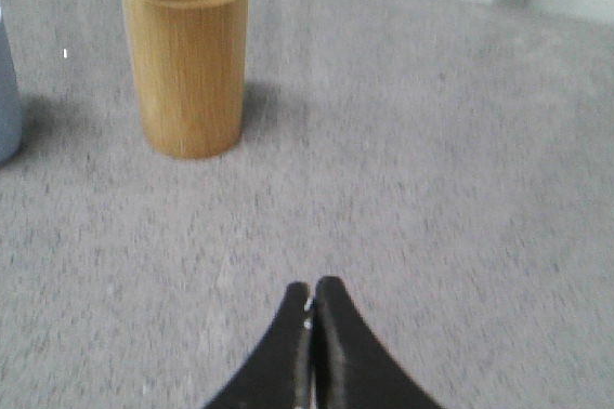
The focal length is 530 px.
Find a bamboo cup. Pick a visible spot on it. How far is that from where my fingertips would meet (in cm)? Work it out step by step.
Where the fingertips would meet: pixel (326, 320), depth ≈ 11.7 cm
Bamboo cup: pixel (197, 122), depth ≈ 39.3 cm
Ahead = object depth - fingertip depth = 39.3 - 11.7 = 27.6 cm
Right of the fingertips ≈ -8.8 cm
Down from the fingertips ≈ -7.0 cm
Distance = √(ahead² + right² + down²) = √(27.6² + (-8.8)² + (-7.0)²) = 29.8 cm
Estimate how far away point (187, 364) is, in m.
0.298
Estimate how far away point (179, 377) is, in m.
0.292
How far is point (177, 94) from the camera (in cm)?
37.0
